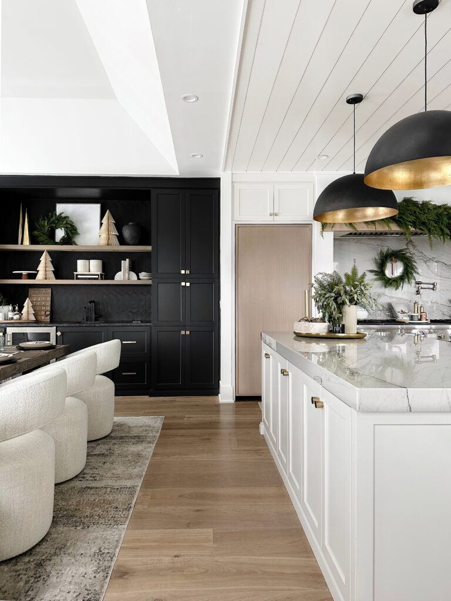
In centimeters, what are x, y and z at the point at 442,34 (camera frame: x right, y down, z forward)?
(111, -136, 212)

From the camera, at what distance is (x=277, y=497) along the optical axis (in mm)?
2328

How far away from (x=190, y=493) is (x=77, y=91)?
380 centimetres

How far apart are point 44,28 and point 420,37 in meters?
2.61

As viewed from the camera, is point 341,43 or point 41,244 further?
point 41,244

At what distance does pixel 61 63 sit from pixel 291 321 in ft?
10.8

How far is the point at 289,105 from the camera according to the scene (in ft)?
9.59

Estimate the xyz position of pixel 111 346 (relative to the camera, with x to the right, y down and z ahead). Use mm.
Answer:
(-895, 361, 3266)

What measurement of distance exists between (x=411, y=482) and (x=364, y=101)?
259 centimetres

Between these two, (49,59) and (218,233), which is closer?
(49,59)

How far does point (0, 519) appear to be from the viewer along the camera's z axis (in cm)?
167

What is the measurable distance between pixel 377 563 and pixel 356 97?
269cm

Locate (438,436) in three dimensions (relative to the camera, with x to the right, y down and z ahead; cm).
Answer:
(60, 38, 117)

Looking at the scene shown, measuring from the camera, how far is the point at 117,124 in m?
4.36

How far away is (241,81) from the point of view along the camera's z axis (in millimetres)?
2586

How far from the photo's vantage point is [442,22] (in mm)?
2023

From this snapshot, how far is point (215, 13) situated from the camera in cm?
199

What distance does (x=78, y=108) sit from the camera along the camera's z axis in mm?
4262

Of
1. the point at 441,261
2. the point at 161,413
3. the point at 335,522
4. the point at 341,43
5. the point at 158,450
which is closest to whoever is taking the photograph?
the point at 335,522

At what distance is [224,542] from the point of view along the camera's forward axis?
191 cm

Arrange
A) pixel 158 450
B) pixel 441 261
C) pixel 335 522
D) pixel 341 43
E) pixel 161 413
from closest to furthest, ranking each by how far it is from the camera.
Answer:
pixel 335 522 → pixel 341 43 → pixel 158 450 → pixel 161 413 → pixel 441 261

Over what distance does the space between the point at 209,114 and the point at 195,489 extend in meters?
2.57

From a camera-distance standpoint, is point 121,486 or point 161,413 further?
point 161,413
